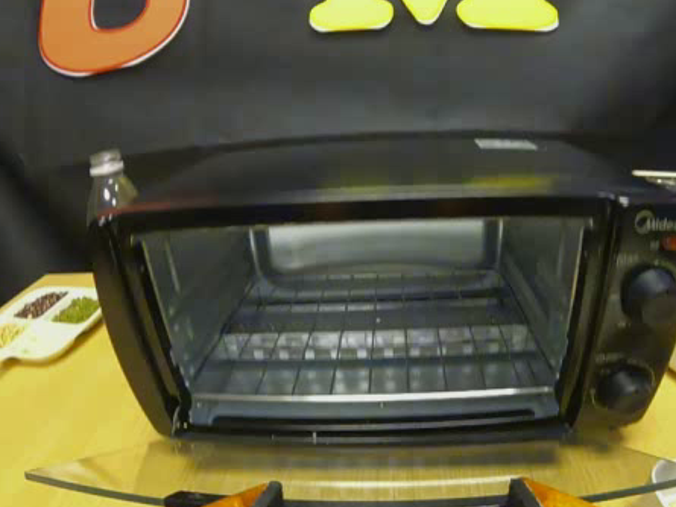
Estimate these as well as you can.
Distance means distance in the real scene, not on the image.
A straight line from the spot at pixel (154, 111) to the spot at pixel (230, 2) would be 20.0 cm long.
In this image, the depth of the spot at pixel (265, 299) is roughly 43.8 cm.
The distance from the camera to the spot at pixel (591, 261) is 22.2 cm.
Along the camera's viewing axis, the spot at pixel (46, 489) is 26.9 cm out.
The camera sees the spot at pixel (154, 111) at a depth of 62.1 cm.
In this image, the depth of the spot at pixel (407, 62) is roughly 58.1 cm.
